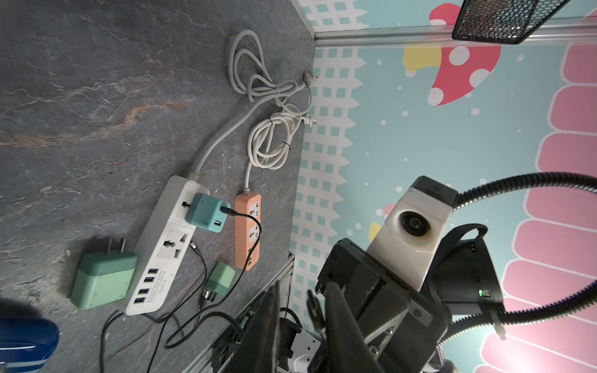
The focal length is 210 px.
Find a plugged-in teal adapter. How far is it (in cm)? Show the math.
Pixel: (206, 216)
Edge pixels: (190, 206), (225, 219)
Size in the image = sqrt((225 - 190)^2 + (219 - 206)^2) = 37 px
Real size ≈ 5.2 cm
Distance from the camera = focal length * real size / size in the image = 210 * 5.2 / 37 = 29.5 cm
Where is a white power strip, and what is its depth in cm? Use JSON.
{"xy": [162, 244], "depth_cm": 25.6}
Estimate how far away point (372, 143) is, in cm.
67.6
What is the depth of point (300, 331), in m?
0.493
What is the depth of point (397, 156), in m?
0.650
